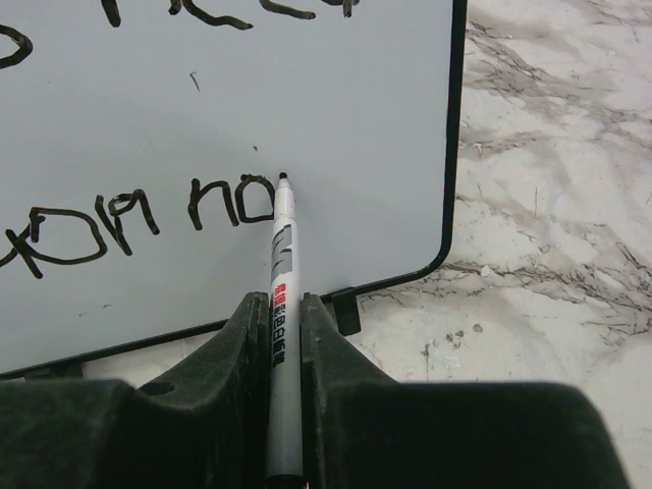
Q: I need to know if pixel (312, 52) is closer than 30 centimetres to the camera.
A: yes
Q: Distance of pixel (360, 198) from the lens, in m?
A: About 0.209 metres from the camera.
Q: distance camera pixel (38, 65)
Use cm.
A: I'd estimate 14.6 centimetres.
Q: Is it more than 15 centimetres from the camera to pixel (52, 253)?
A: yes
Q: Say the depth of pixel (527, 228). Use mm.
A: Close to 297 millimetres.
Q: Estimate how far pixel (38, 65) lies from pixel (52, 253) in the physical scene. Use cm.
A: That's roughly 8.1 centimetres.
